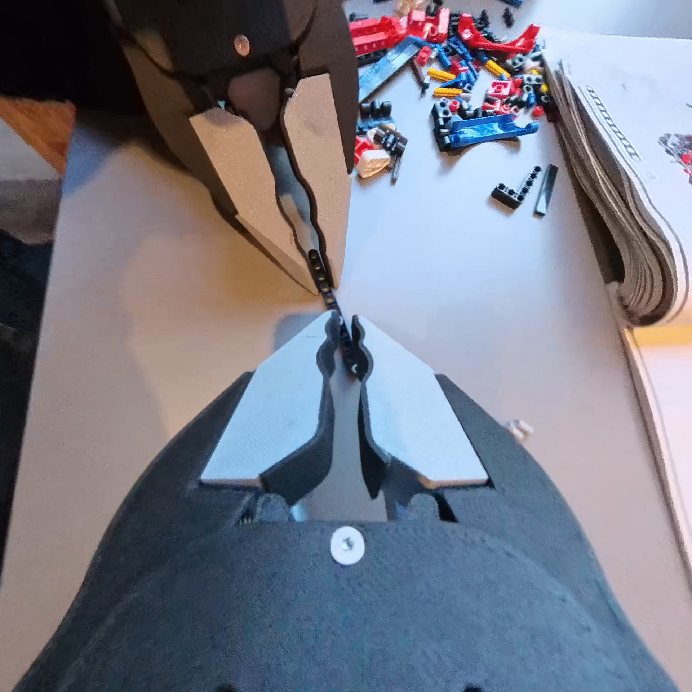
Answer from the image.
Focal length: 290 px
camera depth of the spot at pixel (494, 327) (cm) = 19.8
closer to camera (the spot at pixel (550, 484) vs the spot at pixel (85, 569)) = spot at pixel (550, 484)
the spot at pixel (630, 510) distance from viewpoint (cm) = 17.5
